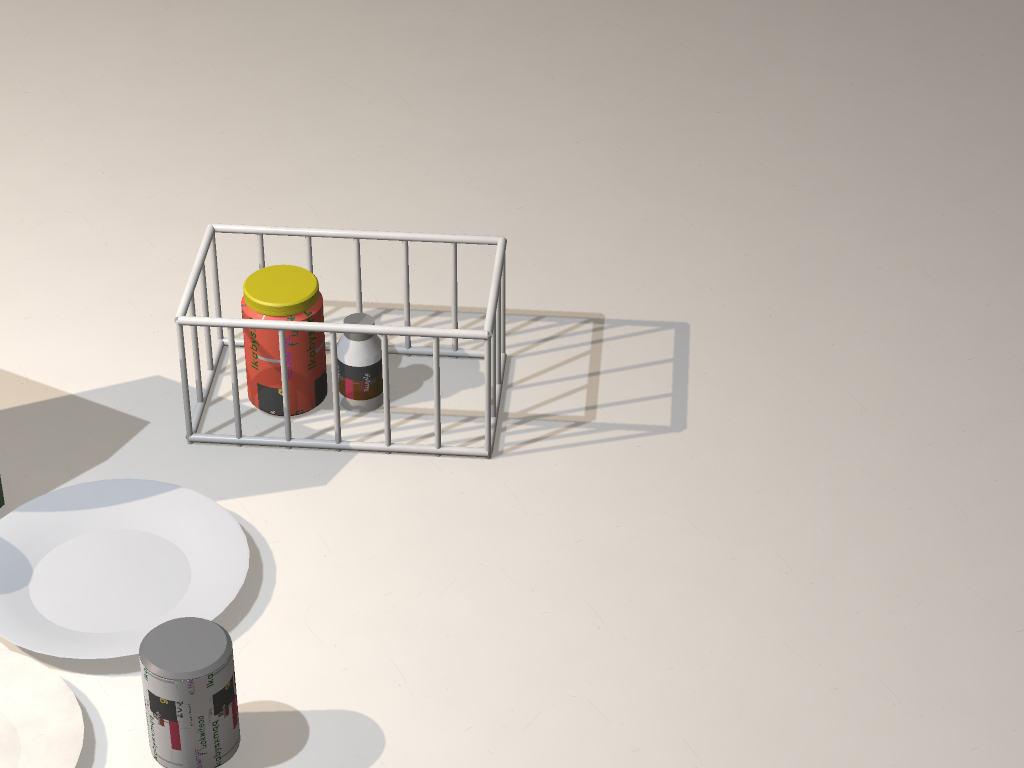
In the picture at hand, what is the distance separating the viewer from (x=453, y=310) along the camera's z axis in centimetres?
236.5

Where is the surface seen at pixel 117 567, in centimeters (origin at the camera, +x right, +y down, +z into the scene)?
(-35.4, 16.5, 212.4)

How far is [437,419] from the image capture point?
88.18 inches

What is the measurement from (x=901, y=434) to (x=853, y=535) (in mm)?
169

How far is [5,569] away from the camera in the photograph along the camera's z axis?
2.110m

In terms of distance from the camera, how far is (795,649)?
204.3 cm

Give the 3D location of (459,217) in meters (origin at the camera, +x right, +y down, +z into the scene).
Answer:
(-0.058, -0.185, 2.624)

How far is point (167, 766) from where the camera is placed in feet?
6.285

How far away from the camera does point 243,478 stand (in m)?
2.237

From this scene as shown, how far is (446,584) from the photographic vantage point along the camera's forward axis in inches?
83.15

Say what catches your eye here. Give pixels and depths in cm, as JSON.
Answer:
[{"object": "plate", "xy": [114, 565], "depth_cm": 212.6}, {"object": "can", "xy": [190, 693], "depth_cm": 186.3}]

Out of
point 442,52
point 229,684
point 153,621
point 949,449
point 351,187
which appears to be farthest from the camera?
point 442,52

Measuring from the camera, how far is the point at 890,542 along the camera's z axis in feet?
7.093

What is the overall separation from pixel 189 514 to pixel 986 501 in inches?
29.18

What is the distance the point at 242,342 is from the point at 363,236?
18.6cm

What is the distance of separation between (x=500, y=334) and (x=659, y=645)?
1.336ft

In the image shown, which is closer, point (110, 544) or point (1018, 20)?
point (110, 544)

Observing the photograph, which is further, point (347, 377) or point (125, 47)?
point (125, 47)
